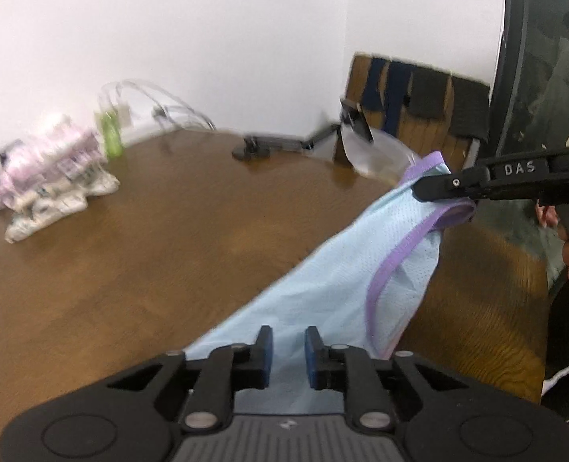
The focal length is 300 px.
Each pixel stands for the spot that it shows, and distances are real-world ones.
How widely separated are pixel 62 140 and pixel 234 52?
0.56 m

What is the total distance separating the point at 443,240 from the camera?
0.30 m

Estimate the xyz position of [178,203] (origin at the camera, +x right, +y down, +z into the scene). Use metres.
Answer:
(-0.124, -0.034, 0.335)

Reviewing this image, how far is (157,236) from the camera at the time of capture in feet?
0.93

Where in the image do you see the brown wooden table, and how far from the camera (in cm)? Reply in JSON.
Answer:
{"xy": [129, 262], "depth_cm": 25.0}

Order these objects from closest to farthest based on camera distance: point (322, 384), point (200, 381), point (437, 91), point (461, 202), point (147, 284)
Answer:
point (200, 381) < point (322, 384) < point (461, 202) < point (147, 284) < point (437, 91)

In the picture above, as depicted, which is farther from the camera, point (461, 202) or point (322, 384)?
point (461, 202)

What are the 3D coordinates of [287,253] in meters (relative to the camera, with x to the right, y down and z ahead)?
(0.002, 0.020, 0.265)

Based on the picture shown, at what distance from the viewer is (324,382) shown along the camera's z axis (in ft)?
0.31

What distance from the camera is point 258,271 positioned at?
0.806 feet

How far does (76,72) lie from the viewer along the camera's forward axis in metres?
0.42

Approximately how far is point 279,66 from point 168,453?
3.166ft

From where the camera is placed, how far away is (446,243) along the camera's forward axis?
29.2cm

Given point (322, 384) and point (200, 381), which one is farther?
point (322, 384)

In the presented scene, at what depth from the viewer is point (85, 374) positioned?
154mm

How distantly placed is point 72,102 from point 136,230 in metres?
0.41

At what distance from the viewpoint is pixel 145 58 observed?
0.52 metres

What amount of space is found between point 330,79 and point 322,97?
0.08 m
